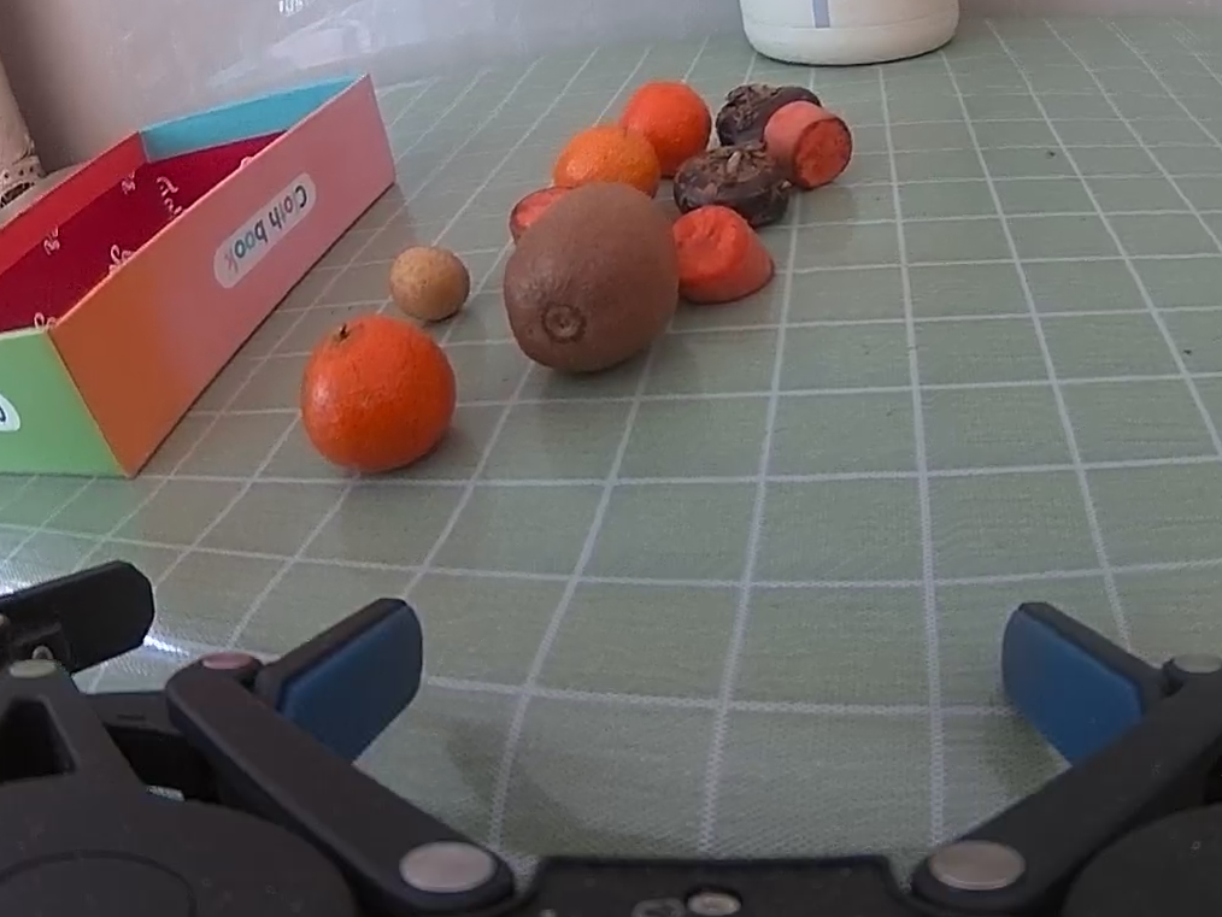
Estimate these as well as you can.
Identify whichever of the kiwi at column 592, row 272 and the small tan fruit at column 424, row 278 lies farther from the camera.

small tan fruit

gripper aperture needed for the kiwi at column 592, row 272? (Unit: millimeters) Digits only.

47

